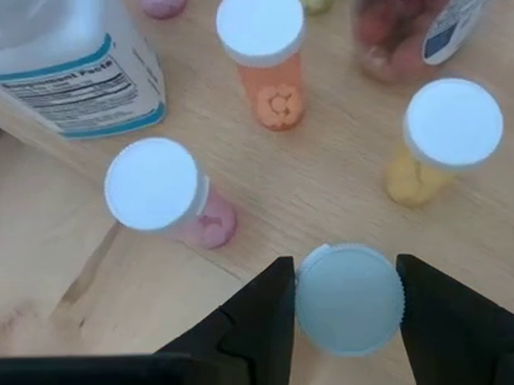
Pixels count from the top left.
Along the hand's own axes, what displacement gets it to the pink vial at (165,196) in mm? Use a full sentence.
The move that takes the tool tip to the pink vial at (165,196), in its own frame, is 47 millimeters left, 20 millimeters up and 7 millimeters forward.

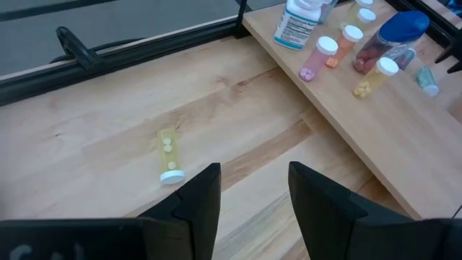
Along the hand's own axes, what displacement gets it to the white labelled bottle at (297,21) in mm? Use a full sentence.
The move that takes the tool tip to the white labelled bottle at (297,21), in its own frame, is 79 millimeters right, 90 millimeters up and 261 millimeters forward.

